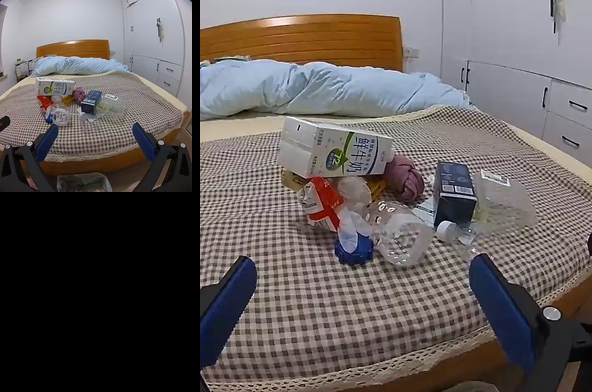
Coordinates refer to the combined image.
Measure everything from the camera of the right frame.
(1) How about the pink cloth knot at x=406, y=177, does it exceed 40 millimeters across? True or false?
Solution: true
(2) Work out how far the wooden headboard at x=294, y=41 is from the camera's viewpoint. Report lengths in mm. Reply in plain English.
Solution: Somewhere near 1727 millimeters.
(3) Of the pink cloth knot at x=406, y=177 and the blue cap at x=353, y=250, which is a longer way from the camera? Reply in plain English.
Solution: Farther: the pink cloth knot
